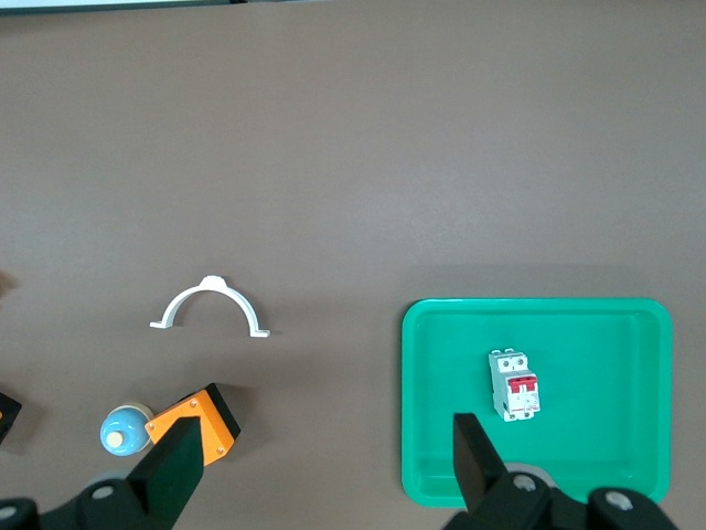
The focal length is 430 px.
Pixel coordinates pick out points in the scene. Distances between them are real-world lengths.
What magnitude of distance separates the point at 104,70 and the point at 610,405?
2.588 feet

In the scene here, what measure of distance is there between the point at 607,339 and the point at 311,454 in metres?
0.413

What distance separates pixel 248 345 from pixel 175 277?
0.130 m

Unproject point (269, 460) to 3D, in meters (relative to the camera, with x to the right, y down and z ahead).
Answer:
(-0.114, 0.258, 0.564)

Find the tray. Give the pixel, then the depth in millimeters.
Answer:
[410,399], 526 millimeters

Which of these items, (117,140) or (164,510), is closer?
(164,510)

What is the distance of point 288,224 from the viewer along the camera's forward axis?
0.552 metres

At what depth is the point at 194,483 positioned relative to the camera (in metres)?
0.140

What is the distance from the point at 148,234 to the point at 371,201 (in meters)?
0.294

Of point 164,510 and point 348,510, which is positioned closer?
point 164,510

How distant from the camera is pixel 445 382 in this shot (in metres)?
0.554

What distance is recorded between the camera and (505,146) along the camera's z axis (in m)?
0.542

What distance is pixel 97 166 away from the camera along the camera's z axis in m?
0.554

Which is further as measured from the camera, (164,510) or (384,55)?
(384,55)

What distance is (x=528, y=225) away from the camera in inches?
21.47

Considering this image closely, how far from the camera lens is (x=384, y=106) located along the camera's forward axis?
1.784 feet

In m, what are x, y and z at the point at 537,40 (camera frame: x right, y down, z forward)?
(0.231, -0.287, 0.537)

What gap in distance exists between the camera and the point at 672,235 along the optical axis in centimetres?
54.2
